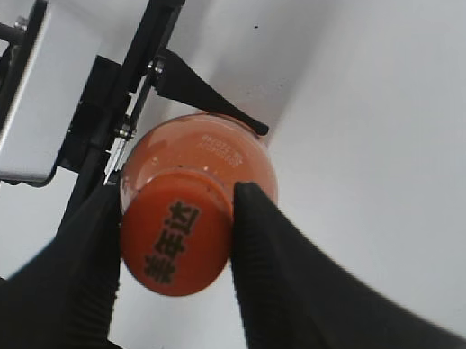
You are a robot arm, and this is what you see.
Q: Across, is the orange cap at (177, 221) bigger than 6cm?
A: No.
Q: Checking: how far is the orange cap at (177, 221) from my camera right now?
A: ~4.3in.
